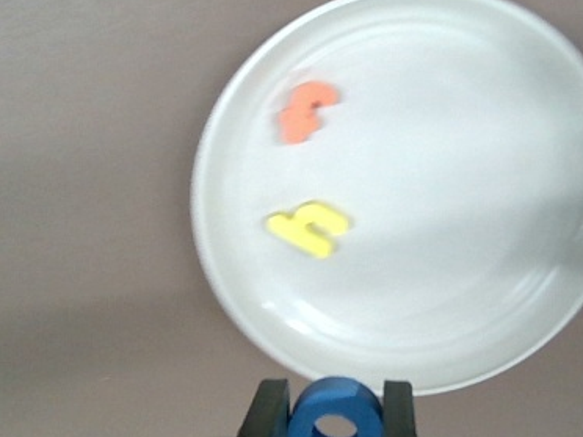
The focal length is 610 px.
<question>What is the distance between the camera and the beige plate at (500, 212)?
(1) 0.292 metres
(2) 0.578 metres</question>
<answer>1</answer>
<question>What is the distance between the camera and point (115, 61)?
(1) 0.148 metres
(2) 0.287 metres</question>
<answer>2</answer>
<question>What is the distance between the camera and point (303, 152)?
(1) 0.173 metres
(2) 0.105 metres
(3) 0.287 metres</question>
<answer>3</answer>
